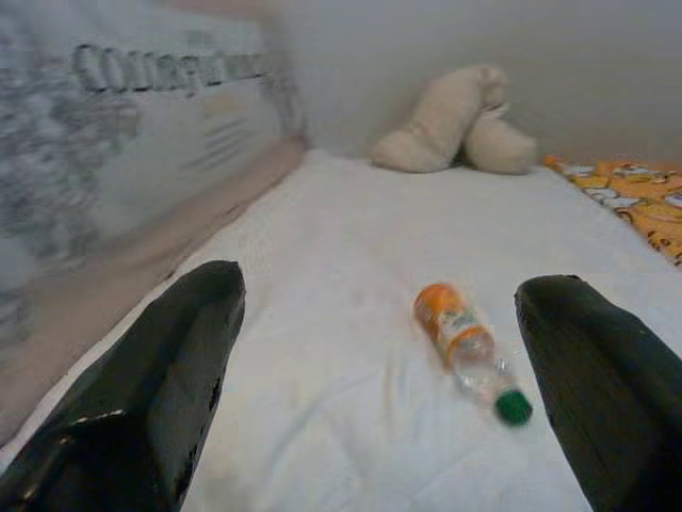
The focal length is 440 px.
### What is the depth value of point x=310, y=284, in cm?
60.8 cm, roughly.

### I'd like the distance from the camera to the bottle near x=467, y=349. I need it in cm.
The depth is 45.1 cm.

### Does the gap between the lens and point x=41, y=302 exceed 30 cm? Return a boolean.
True

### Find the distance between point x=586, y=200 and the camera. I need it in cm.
Estimated at 99.0 cm.

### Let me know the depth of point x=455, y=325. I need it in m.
About 0.462 m from the camera.

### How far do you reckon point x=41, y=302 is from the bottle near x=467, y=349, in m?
My estimate is 0.445 m.

